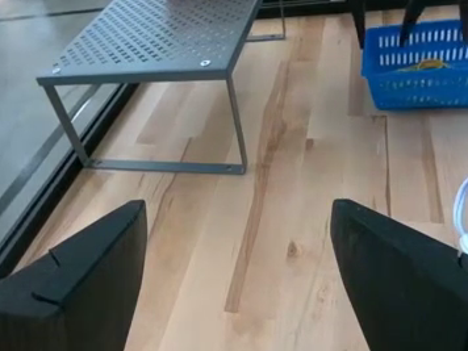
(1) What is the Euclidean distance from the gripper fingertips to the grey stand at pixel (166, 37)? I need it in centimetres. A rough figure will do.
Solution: 38cm
